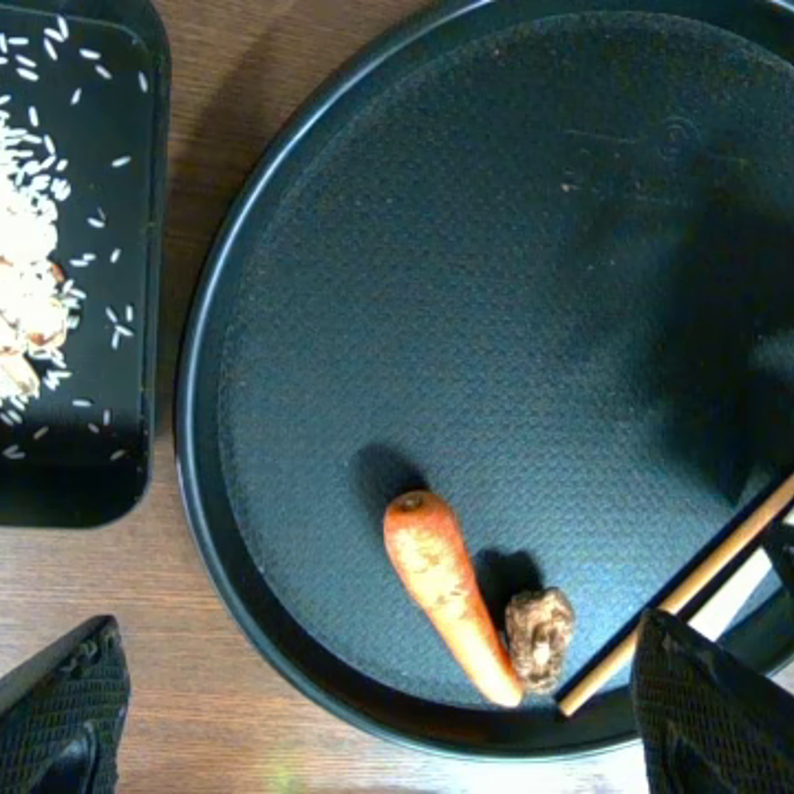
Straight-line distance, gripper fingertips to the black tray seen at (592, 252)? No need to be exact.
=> 0.24 metres
